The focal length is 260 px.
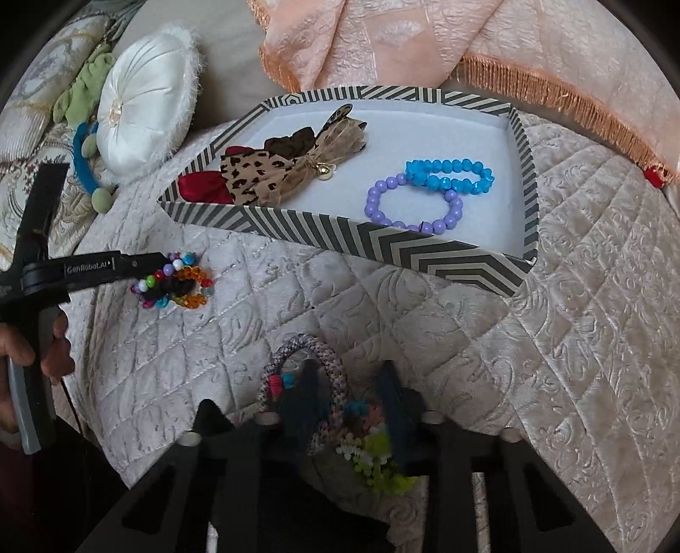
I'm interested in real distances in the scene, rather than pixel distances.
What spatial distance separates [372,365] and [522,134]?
22.4 cm

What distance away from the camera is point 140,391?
0.498 feet

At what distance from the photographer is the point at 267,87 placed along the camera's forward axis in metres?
0.368

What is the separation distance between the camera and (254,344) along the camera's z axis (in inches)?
6.00

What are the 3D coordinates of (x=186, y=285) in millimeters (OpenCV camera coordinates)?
(-119, -12, 176)

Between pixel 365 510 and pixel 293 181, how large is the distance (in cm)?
22.4

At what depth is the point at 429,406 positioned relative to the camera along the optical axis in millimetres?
115

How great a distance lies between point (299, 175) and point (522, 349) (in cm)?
20.1

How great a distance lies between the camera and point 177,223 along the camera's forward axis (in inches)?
9.76

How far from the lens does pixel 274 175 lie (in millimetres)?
188

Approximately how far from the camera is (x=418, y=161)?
0.575 feet

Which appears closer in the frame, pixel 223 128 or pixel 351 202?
pixel 351 202

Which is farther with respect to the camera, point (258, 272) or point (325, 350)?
point (258, 272)

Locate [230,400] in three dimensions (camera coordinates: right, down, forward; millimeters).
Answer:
(-66, 58, 138)

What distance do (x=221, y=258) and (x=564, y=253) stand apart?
264 millimetres

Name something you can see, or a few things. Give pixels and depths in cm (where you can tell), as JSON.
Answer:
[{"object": "leopard-print bow", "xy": [272, 174], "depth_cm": 18.7}, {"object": "blue faceted bead bracelet", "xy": [450, 174]}, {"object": "shallow rectangular tray", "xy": [382, 246], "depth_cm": 14.1}, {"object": "peach blanket", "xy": [425, 38]}, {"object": "round white satin cushion", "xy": [144, 123]}, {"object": "purple bead bracelet", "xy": [412, 204]}]

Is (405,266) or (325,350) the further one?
(405,266)

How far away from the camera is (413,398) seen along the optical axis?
0.090 metres
